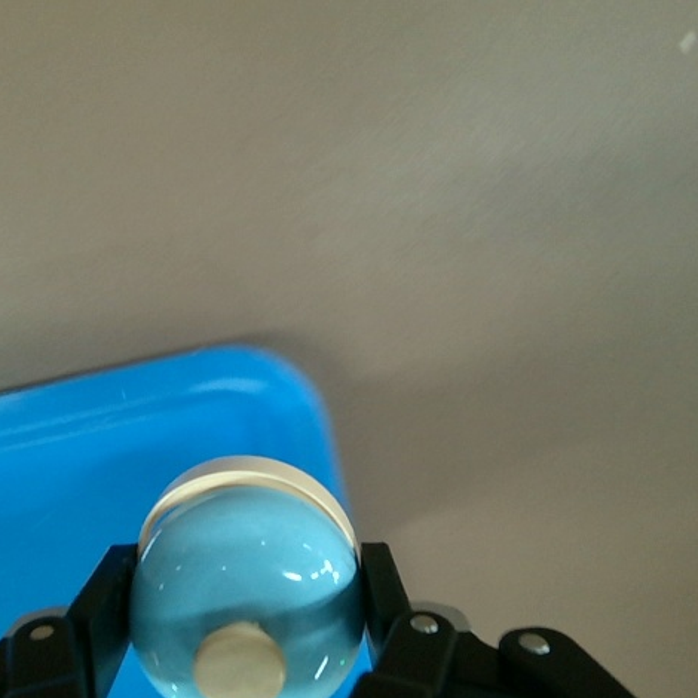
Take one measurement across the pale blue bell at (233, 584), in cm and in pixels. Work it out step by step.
Actual span ≈ 5.2 cm
Edge pixels: (132, 584), (361, 584)
Span in pixels = 361 - 132 = 229 px
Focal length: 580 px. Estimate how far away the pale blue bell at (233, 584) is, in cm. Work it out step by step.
Depth = focal length * actual span / span in pixels = 580 * 5.2 / 229 = 13.2 cm
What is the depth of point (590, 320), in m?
0.242
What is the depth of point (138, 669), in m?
0.247
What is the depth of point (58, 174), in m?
0.222
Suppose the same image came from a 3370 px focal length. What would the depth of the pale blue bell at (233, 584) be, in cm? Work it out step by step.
Depth = focal length * actual span / span in pixels = 3370 * 5.2 / 229 = 76.5 cm
